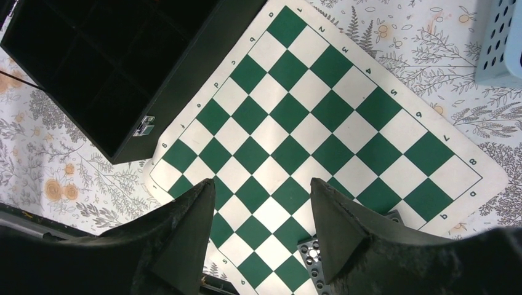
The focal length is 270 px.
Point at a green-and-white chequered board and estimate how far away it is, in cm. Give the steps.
Location: (300, 114)
Opposite edges: (230, 278), (397, 80)
Apparent span = sqrt((397 - 230)**2 + (278 - 80)**2) = 259 px
True span ~ 33.5 cm
Depth = focal length * true span / apparent span = 270 * 33.5 / 259 = 34.9 cm
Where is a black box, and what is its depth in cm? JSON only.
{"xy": [122, 56], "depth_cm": 33.2}
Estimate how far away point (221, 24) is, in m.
0.295
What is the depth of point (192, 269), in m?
0.104
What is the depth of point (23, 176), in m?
0.476
